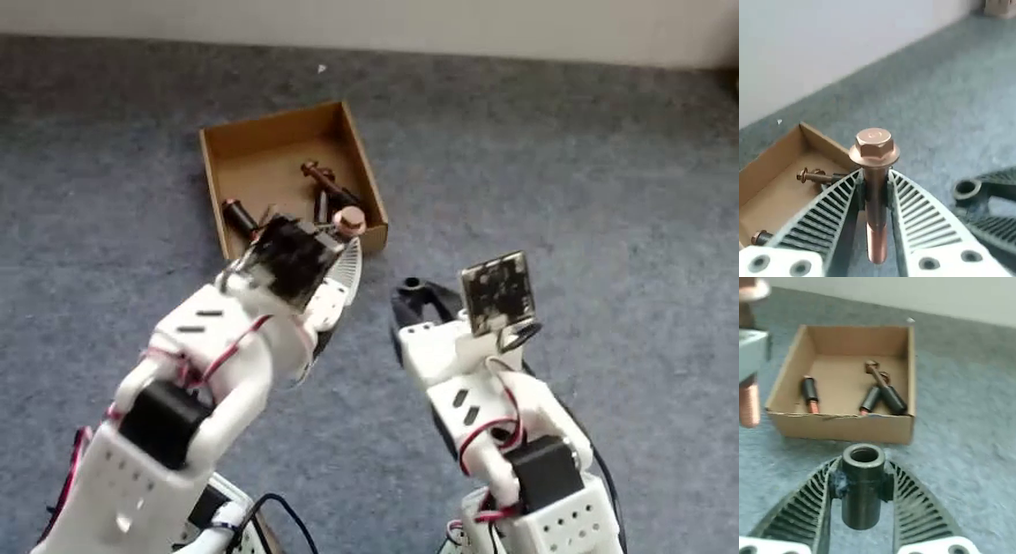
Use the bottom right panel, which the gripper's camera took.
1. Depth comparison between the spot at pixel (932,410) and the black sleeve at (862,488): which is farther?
The spot at pixel (932,410) is the more distant one.
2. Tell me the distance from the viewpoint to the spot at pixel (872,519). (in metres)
Maybe 0.118 m.
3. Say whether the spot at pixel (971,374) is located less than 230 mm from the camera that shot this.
No.
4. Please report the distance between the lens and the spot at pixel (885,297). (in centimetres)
Roughly 46.7 cm from the viewpoint.
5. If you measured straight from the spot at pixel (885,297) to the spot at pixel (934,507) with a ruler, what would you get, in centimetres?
Estimated: 45.0 cm.
